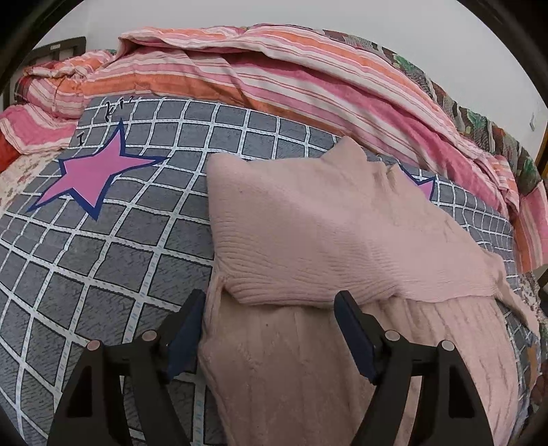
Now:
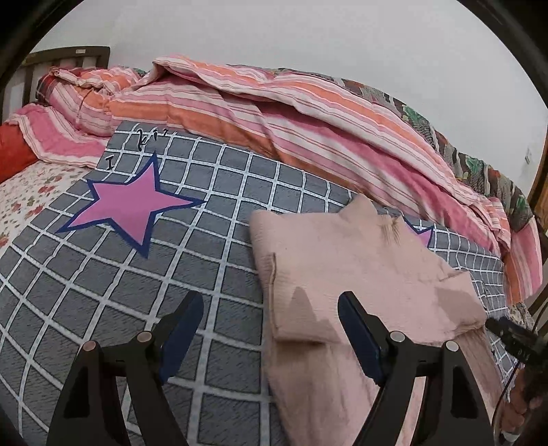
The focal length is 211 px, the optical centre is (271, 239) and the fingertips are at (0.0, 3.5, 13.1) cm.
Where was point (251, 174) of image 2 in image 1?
[218, 124]
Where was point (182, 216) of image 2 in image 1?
[140, 175]
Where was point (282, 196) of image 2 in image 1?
[253, 143]
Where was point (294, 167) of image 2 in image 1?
[268, 113]
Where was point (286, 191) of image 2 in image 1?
[257, 138]
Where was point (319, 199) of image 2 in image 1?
[297, 144]
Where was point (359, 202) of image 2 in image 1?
[345, 145]
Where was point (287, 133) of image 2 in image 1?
[259, 80]
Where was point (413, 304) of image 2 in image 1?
[416, 263]
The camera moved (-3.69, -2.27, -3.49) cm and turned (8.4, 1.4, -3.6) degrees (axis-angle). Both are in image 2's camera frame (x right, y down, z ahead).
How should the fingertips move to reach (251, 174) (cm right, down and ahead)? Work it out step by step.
Match in image 1: (218, 124)
Lens distortion: too large to triangulate
Estimated depth ≈ 28.4 cm
Right of the camera ≈ -2.7 cm
Down from the camera ≈ -9.0 cm
From the fingertips = (right, down, depth) − fingertips = (-2.7, -9.0, 28.4) − (0.0, 3.5, 13.1) = (-2.7, -12.5, 15.3) cm
Between the fingers? no
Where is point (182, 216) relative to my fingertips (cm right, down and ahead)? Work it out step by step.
Match in image 1: (140, 175)
Lens distortion: too large to triangulate
Estimated depth ≈ 22.3 cm
Right of the camera ≈ -10.1 cm
Down from the camera ≈ -2.5 cm
From the fingertips = (right, down, depth) − fingertips = (-10.1, -2.5, 22.3) − (0.0, 3.5, 13.1) = (-10.1, -6.0, 9.2) cm
Between the fingers? no
